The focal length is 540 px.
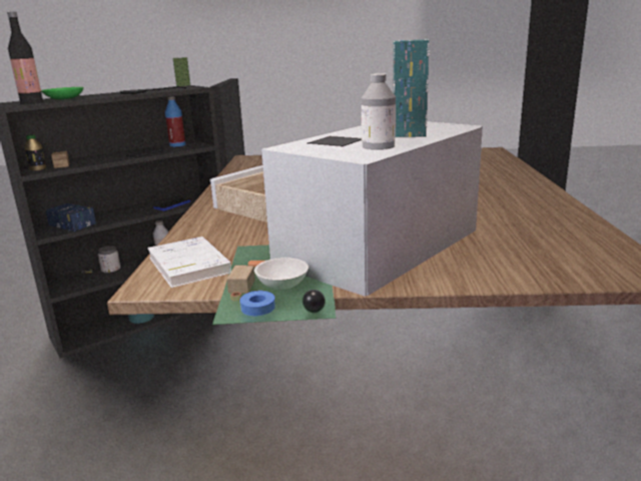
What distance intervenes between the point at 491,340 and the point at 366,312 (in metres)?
0.55

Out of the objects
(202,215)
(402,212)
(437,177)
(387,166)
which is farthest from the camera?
(202,215)

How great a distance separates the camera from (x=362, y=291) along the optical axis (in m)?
1.05

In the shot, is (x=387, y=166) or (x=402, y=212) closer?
(x=387, y=166)

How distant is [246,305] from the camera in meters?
0.99

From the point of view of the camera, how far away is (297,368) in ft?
6.75

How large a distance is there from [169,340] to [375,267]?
1488 mm

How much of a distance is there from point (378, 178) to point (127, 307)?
55.2 cm

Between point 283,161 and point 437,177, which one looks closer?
point 283,161

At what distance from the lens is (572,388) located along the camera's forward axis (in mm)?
1876

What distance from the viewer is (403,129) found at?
1175mm

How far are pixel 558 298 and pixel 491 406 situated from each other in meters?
0.89

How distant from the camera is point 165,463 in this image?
5.317ft

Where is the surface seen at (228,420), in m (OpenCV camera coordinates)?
(-0.302, 0.592, 1.792)

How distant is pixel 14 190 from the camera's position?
2056 millimetres

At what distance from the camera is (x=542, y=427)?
1.70m

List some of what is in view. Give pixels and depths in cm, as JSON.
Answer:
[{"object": "tile", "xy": [336, 141], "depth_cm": 115.3}, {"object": "block", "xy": [240, 279], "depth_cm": 107.1}, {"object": "book", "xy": [188, 262], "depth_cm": 118.3}]

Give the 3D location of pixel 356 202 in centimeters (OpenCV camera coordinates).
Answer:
(6.5, -6.9, 99.6)
